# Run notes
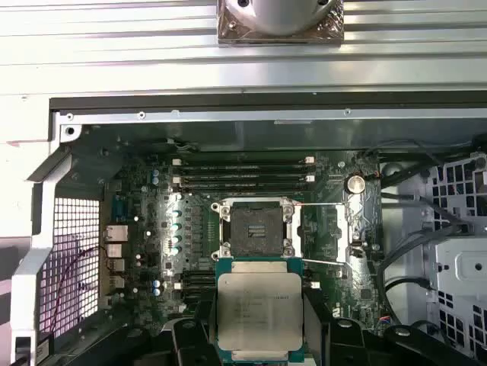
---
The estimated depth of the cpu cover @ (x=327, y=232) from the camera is 343 mm.
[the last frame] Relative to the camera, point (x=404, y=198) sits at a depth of 358 mm.
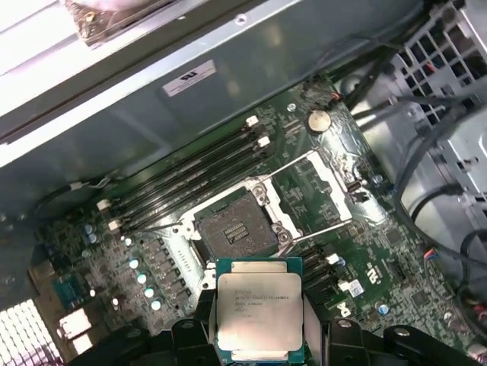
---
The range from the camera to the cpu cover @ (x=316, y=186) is 272 mm.
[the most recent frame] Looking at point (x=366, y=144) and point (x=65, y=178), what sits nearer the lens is point (x=65, y=178).
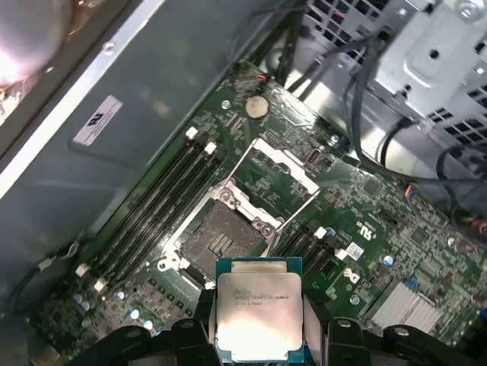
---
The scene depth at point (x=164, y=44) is 159 mm.
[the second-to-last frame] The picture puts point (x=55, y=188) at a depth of 217 mm.
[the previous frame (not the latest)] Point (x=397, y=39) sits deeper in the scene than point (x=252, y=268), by 112 mm.
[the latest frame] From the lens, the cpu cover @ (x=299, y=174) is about 266 mm away.
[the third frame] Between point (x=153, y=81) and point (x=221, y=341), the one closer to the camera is point (x=221, y=341).
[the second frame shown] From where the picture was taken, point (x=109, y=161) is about 226 mm away.
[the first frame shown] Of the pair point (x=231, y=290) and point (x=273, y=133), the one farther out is point (x=273, y=133).
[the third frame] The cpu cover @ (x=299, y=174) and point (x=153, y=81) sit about 144 mm from each other.
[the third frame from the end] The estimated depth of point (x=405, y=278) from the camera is 342 mm.
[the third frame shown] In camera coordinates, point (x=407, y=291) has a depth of 250 mm.
